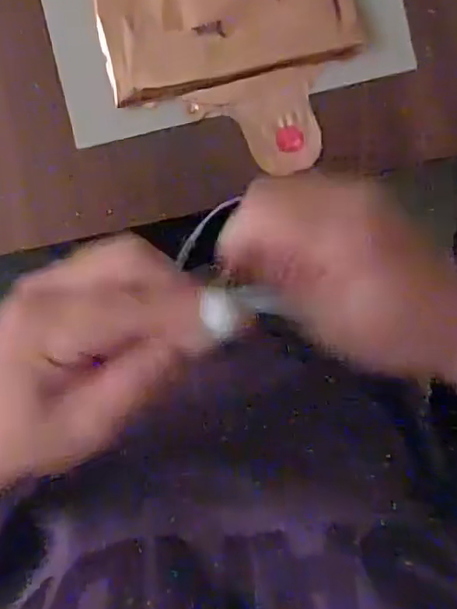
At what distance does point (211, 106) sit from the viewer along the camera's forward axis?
1.019 feet

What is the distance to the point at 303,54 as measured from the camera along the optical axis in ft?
1.01

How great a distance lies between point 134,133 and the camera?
30.7cm

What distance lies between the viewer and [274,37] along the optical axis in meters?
0.30

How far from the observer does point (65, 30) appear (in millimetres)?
291

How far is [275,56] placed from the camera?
30.7cm

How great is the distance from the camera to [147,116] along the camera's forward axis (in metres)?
0.31

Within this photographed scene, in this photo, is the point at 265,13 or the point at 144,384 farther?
the point at 265,13

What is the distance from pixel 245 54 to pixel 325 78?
4.6 cm

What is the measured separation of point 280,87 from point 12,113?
0.15 m

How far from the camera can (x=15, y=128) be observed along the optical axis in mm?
297

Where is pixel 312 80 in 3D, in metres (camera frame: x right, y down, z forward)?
(0.045, -0.123, 0.315)

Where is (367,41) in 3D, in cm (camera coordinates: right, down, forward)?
(7.4, -14.3, 31.2)

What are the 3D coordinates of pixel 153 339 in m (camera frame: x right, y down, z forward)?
(-0.028, 0.012, 0.209)

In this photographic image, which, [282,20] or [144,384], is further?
[282,20]

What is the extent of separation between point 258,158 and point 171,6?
0.304 feet

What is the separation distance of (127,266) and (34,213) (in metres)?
0.12

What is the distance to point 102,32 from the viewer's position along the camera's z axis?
28.9 cm

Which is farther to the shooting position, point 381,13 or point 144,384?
point 381,13

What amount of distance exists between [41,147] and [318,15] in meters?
0.17

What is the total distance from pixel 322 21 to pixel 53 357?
9.09 inches
